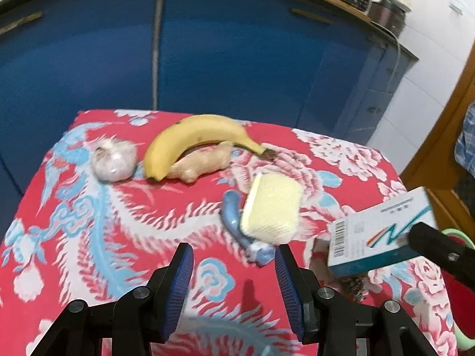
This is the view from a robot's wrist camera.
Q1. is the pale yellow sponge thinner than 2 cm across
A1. no

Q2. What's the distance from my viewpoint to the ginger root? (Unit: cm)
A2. Close to 24.4 cm.

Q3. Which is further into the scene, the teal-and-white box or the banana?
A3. The banana is the farther one.

